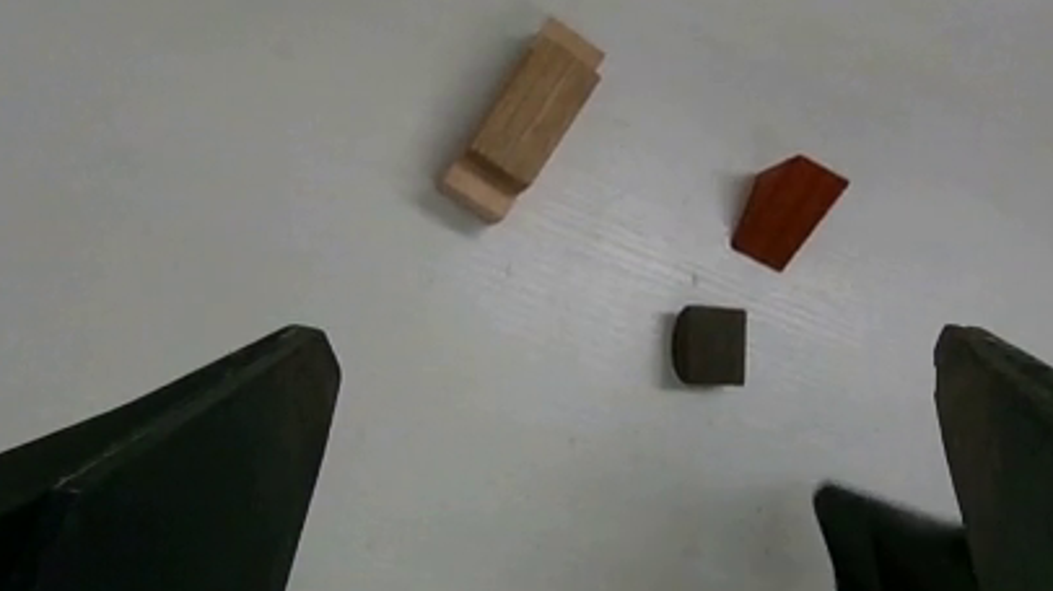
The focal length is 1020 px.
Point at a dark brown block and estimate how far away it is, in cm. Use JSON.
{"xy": [709, 335], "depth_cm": 45.8}
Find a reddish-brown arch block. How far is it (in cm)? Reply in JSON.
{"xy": [792, 195], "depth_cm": 47.3}
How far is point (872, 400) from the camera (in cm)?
50.2
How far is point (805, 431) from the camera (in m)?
0.49
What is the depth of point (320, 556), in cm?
40.3
